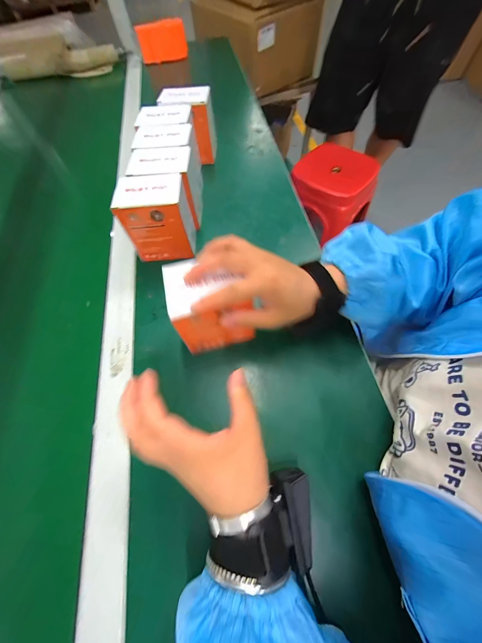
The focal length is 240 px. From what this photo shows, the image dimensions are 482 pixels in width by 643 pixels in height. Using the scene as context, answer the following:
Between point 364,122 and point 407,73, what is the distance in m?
0.18

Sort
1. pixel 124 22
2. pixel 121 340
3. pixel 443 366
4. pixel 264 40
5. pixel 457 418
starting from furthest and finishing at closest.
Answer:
pixel 264 40 → pixel 124 22 → pixel 121 340 → pixel 443 366 → pixel 457 418

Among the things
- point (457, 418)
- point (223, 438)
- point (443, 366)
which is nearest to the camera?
point (223, 438)

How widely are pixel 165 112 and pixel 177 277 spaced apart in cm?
34.7

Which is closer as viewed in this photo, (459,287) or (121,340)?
(459,287)

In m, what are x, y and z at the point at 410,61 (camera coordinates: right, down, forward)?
(0.586, -0.903, 0.849)

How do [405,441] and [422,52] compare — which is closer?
[405,441]

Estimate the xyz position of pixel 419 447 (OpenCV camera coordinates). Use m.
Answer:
(0.158, 0.111, 0.218)

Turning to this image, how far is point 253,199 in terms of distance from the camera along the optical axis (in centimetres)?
45.9

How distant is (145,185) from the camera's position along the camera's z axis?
32.3 cm

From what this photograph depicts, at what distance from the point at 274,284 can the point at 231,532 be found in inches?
7.74

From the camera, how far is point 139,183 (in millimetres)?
326

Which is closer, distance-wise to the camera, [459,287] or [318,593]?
[318,593]

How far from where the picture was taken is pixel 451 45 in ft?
2.69

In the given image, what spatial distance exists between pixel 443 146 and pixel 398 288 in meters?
1.71

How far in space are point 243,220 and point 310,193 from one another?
587 millimetres

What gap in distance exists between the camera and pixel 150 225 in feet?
1.09

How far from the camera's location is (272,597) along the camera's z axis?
0.16m

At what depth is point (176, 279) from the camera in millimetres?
252

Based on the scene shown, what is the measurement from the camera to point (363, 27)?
73.0cm

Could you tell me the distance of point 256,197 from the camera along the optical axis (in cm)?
46.0

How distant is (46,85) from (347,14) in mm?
965

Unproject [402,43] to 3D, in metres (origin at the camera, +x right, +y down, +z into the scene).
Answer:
(0.500, -0.862, 0.757)
